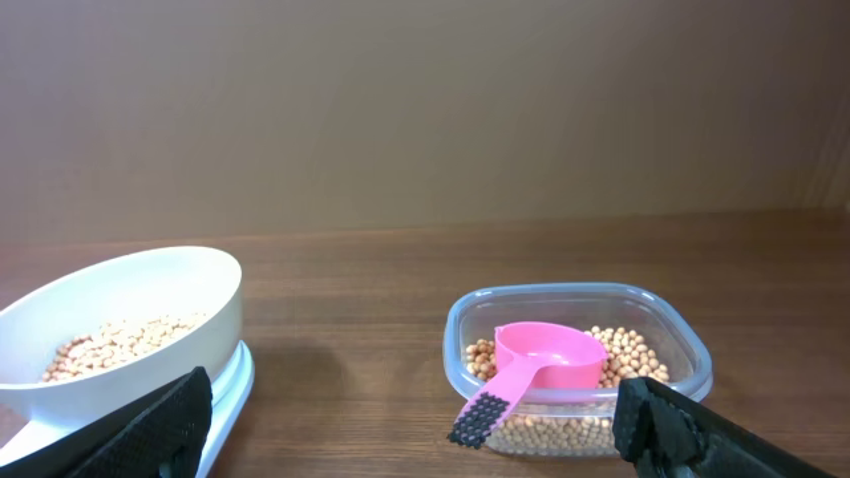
### Sideways adjustment for the pink plastic scoop?
3.9 inches to the right

### What's the move from fingertips to the container at pixel [555, 425], per gripper axis?
3.2 inches to the right, 5.4 inches down, 4.6 inches forward

### Please report the left/right offset of the scale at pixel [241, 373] from the gripper.
5.6 inches to the left

### quick check: the white bowl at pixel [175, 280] left or right of the tool tip
left

